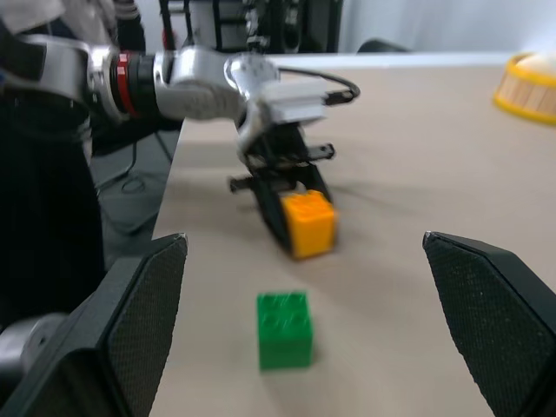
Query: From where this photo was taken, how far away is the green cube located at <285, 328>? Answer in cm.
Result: 18.1 cm.
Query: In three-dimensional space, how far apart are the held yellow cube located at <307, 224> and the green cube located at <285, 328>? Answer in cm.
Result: 8.8 cm.
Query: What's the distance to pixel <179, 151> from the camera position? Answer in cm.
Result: 42.7 cm.
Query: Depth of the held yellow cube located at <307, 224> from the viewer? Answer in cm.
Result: 25.0 cm.
